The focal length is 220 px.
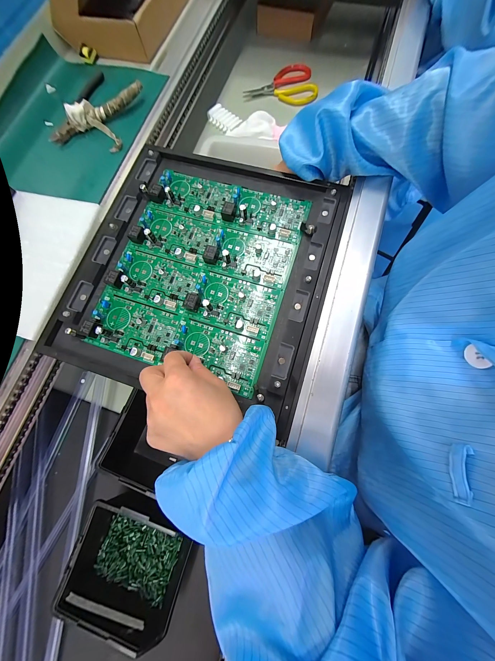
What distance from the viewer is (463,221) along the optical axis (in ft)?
0.689

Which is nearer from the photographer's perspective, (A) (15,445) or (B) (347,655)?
(B) (347,655)

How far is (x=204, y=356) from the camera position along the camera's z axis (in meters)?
0.272

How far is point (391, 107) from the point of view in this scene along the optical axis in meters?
0.252

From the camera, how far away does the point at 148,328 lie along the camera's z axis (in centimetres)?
28.3

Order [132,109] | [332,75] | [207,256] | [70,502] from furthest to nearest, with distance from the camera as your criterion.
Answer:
[332,75] > [132,109] > [70,502] > [207,256]

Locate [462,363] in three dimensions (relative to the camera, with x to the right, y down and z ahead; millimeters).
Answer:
(184, 28, 188)

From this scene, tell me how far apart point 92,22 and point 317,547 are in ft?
2.423

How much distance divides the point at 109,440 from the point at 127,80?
58.1cm

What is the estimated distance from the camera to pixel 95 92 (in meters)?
0.374

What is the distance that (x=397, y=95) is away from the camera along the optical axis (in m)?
0.250

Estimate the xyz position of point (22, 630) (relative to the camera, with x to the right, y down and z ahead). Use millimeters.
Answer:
(-299, 397, 291)

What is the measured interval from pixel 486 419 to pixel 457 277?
0.433ft

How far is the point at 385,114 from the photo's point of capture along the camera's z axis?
0.843 feet

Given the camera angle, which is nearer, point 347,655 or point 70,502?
point 347,655

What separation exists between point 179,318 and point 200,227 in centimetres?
13.7

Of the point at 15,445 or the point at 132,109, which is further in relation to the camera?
the point at 132,109

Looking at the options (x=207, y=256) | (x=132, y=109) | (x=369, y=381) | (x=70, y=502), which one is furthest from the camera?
(x=132, y=109)

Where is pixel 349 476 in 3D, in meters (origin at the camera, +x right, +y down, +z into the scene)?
(0.146, 0.207, 0.313)

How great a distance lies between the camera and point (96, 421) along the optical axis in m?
0.358

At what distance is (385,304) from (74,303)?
0.414 m

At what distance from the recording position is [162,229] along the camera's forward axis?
315 millimetres

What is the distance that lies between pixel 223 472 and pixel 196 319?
181 millimetres
